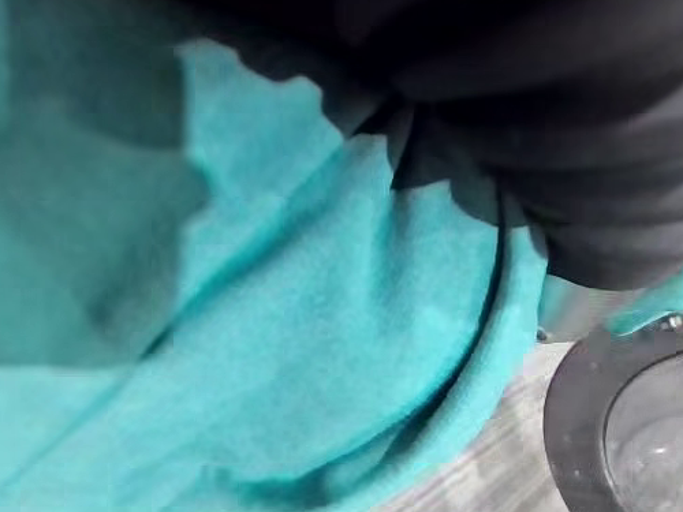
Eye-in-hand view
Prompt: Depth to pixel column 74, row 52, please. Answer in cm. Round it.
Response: approximately 8 centimetres

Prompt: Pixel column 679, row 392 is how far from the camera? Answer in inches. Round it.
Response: approximately 18 inches

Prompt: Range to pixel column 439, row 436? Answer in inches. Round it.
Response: approximately 3 inches

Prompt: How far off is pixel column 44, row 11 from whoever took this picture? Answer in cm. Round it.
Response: approximately 8 centimetres

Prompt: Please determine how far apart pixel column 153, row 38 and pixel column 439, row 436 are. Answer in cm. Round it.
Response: approximately 9 centimetres

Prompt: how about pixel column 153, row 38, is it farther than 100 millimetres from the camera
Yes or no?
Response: no

